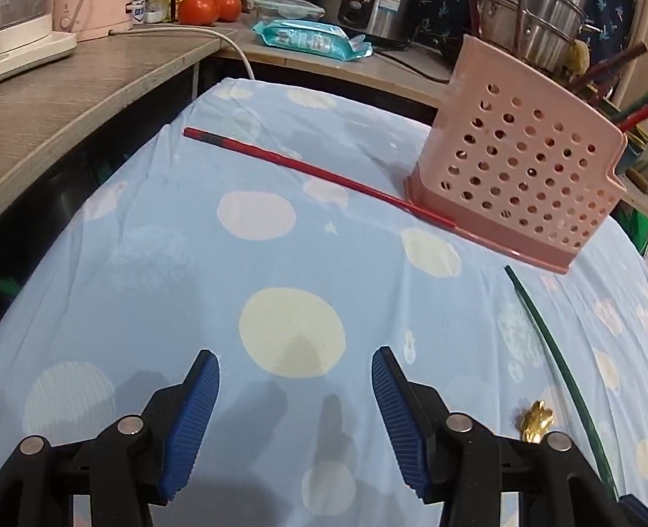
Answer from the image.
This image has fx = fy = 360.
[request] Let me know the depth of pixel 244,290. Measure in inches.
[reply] Pixel 244,290 sits about 7.2 in away.
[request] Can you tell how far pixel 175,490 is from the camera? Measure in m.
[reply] Roughly 0.064 m.
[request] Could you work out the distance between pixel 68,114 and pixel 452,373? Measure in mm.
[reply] Somewhere around 308 mm.
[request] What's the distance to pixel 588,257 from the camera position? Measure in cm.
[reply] Looks like 32.7 cm.
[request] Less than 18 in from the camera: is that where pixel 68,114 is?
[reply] yes
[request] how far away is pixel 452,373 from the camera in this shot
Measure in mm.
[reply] It's 181 mm away.
